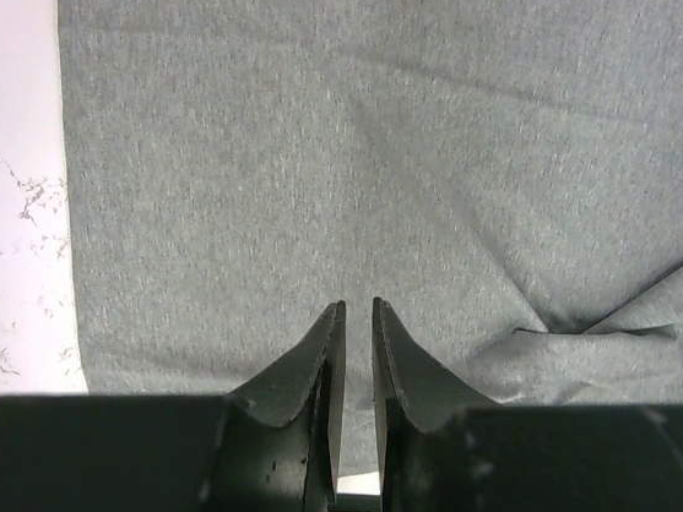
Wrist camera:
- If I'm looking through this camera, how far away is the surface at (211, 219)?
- About 0.303 metres from the camera.
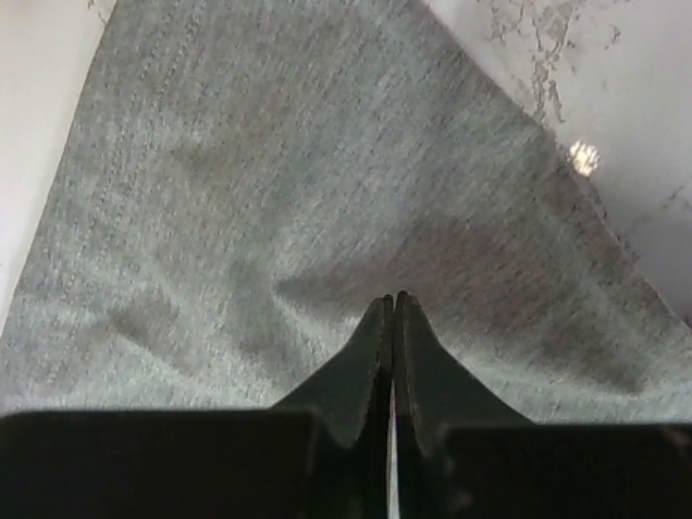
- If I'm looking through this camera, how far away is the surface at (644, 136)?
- About 0.147 metres from the camera.
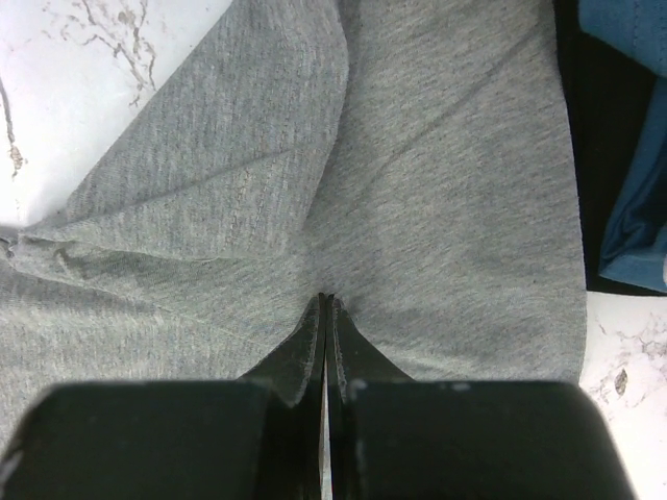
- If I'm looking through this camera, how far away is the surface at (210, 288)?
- About 0.144 metres from the camera.
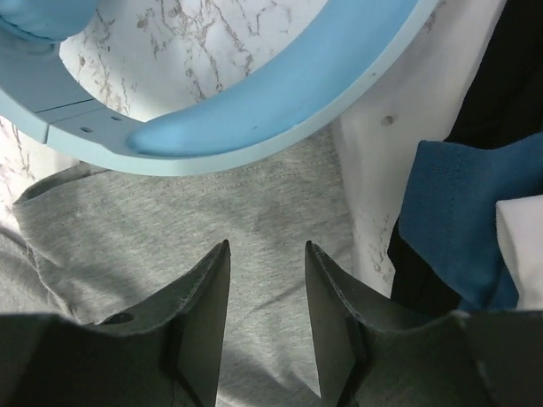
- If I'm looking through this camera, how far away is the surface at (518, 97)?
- About 0.120 metres from the camera.
